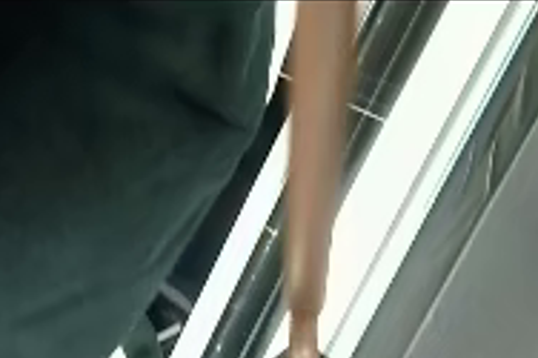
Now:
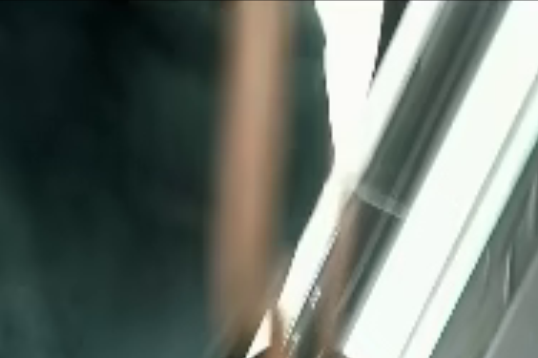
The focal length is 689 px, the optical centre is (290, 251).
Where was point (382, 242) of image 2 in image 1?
[364, 131]
